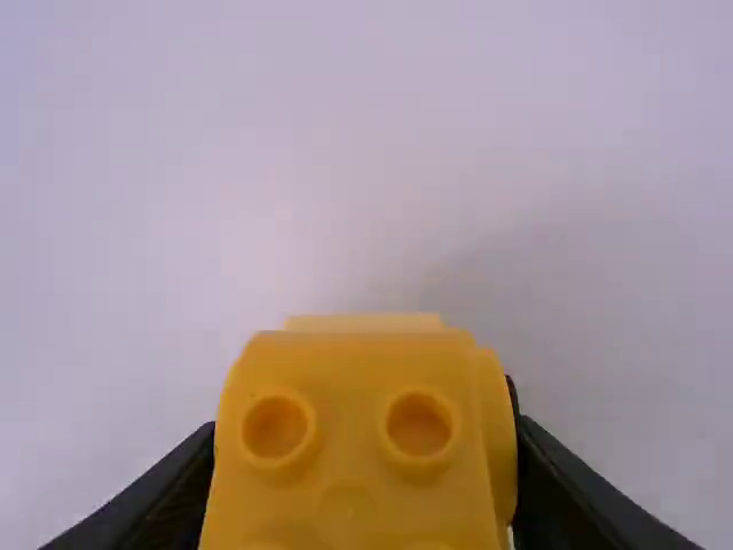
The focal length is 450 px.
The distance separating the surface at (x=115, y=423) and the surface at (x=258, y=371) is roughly 115 millimeters.
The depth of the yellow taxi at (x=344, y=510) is 61 millimeters.
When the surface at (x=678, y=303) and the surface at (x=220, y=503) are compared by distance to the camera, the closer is the surface at (x=220, y=503).
